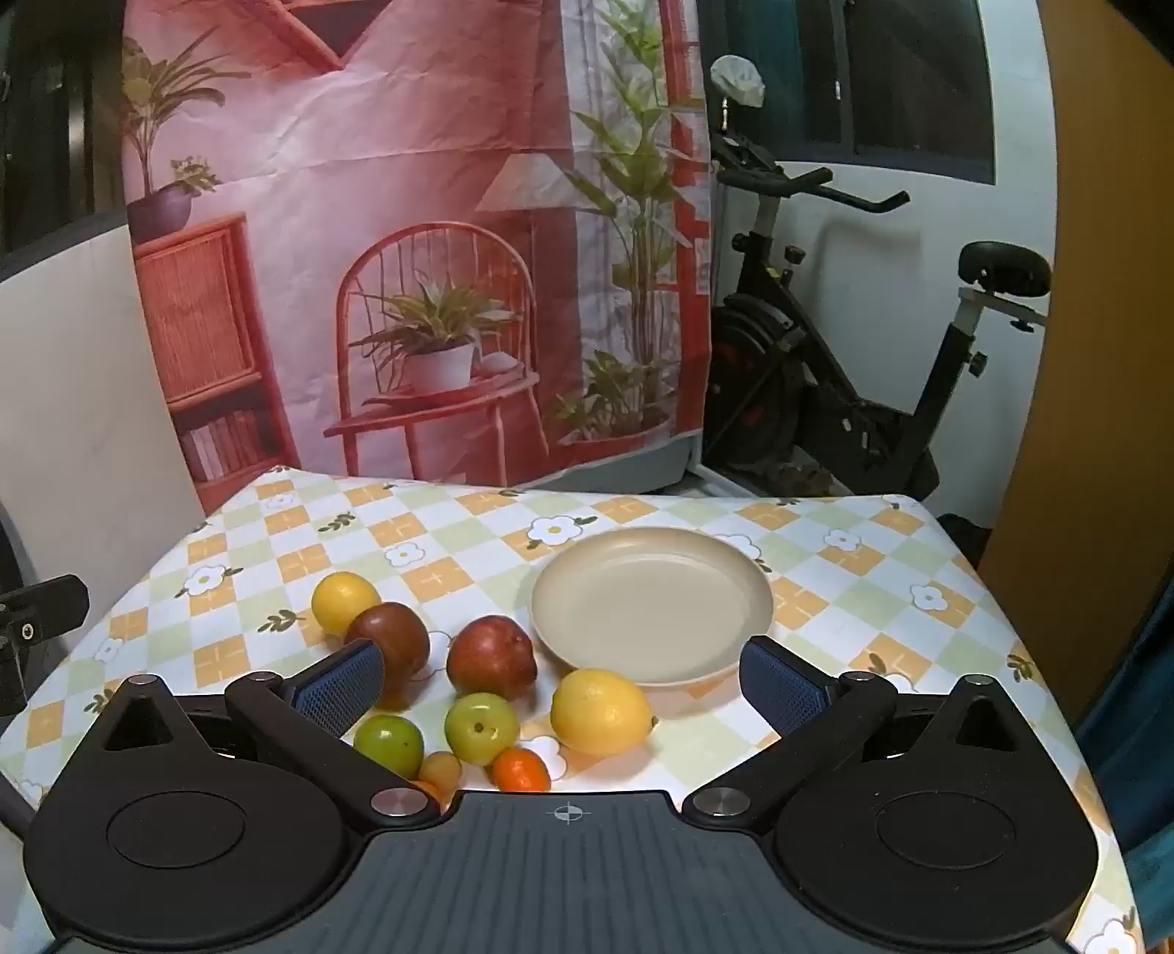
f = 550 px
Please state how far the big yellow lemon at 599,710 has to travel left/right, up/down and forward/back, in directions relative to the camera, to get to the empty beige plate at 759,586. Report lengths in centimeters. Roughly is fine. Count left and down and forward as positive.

(-14, -5, 13)

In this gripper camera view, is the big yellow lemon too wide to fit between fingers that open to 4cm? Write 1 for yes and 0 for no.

1

